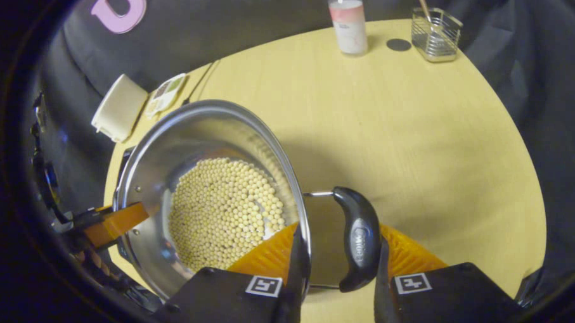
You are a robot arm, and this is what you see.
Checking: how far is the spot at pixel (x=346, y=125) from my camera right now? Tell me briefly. 287 millimetres from the camera.
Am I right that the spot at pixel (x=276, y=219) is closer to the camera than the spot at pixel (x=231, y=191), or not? yes
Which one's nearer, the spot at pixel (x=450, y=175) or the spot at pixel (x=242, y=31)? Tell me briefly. The spot at pixel (x=450, y=175), it seems.
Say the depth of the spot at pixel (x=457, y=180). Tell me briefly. Estimated at 192 millimetres.
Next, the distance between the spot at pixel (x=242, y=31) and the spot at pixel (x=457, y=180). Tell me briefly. Estimated: 588 millimetres.
